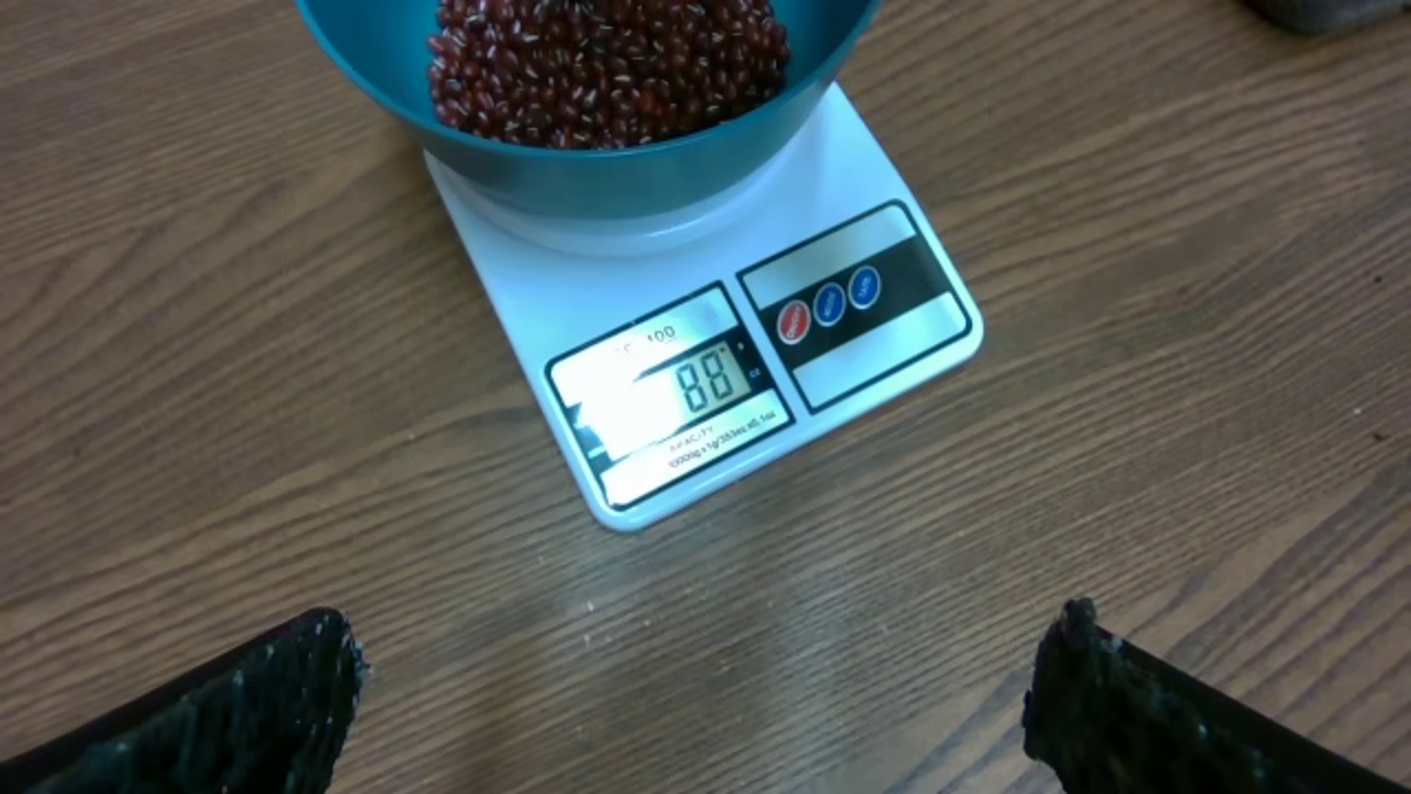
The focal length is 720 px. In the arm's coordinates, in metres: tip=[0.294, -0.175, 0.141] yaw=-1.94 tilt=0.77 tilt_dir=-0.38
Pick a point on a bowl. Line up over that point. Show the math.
Bowl: pixel (644, 179)
Spot straight below the gripper: (695, 641)
Offset right in the picture ≈ -0.016 m
Offset up in the picture ≈ 0.116 m
Picture right, in the arm's axes = (cos(yaw), sin(yaw)) = (cos(-1.94), sin(-1.94)) = (-0.361, -0.933)
Picture up, in the arm's axes = (-sin(yaw), cos(yaw)) = (0.933, -0.361)
Move = offset right × picture right + offset up × picture up = -0.016 × (-0.361, -0.933) + 0.116 × (0.933, -0.361) = (0.114, -0.027) m
New position = tip + move = (0.294, -0.175) + (0.114, -0.027) = (0.408, -0.202) m
Distance to move = √(0.114² + (-0.027)²) = 0.117 m
Lined up to begin with (within 0.02 m)? 0.117 ≥ 0.02, so no
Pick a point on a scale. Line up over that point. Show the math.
Scale: pixel (728, 320)
Spot straight below the gripper: (695, 641)
Offset right in the picture ≈ 0.009 m
Offset up in the picture ≈ 0.104 m
Picture right, in the arm's axes = (cos(yaw), sin(yaw)) = (cos(-1.94), sin(-1.94)) = (-0.361, -0.933)
Picture up, in the arm's axes = (-sin(yaw), cos(yaw)) = (0.933, -0.361)
Move = offset right × picture right + offset up × picture up = 0.009 × (-0.361, -0.933) + 0.104 × (0.933, -0.361) = (0.094, -0.046) m
New position = tip + move = (0.294, -0.175) + (0.094, -0.046) = (0.388, -0.221) m
Distance to move = √(0.094² + (-0.046)²) = 0.105 m
Lined up to begin with (within 0.02 m)? 0.105 ≥ 0.02, so no
